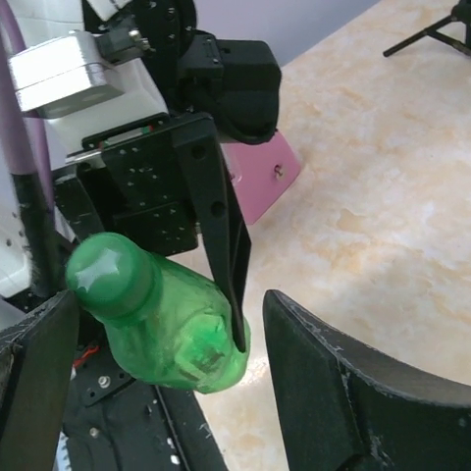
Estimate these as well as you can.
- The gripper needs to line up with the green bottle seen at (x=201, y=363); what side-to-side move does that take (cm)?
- Estimate: 1.3 cm right.
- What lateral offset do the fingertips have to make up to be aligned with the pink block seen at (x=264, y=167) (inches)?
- For the pink block seen at (x=264, y=167): 4.0 in right.
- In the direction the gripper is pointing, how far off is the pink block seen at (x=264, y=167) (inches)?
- 12.3 in along the approach axis.
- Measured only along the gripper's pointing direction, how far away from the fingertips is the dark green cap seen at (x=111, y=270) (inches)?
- 0.2 in along the approach axis.
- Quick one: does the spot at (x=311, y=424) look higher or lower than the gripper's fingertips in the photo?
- The spot at (x=311, y=424) is lower in the photo.
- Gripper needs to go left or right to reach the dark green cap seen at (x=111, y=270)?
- Left!
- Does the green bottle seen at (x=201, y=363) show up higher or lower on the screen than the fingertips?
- In the frame, the green bottle seen at (x=201, y=363) appears lower than the fingertips.
